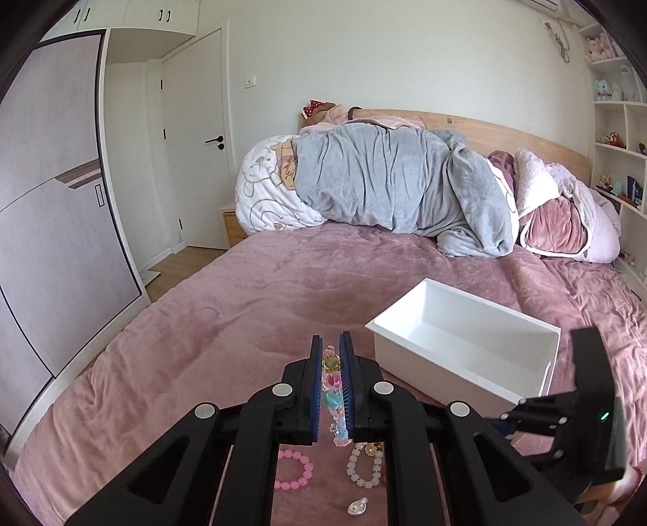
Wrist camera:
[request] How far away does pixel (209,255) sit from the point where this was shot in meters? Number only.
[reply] 2.10
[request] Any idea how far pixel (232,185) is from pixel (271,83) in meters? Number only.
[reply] 0.86
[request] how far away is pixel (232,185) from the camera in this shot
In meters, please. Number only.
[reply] 1.77
